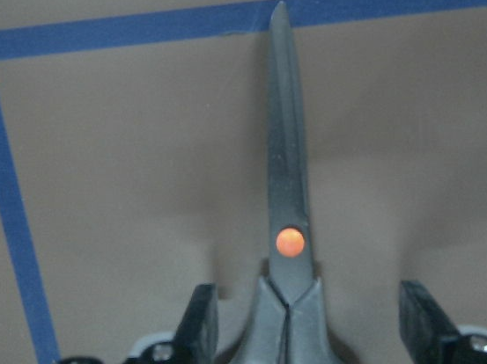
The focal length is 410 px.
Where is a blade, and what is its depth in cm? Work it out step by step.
Location: (291, 275)
Endpoints: (286, 10), (292, 303)
Apparent size = sqrt((292 - 286)**2 + (303 - 10)**2) = 293 px
Physical size ~ 10.2 cm
Distance = focal length * physical size / apparent size = 410 * 10.2 / 293 = 14.3 cm
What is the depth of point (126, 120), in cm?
14.5
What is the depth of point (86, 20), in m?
0.138
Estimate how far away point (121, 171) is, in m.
0.148
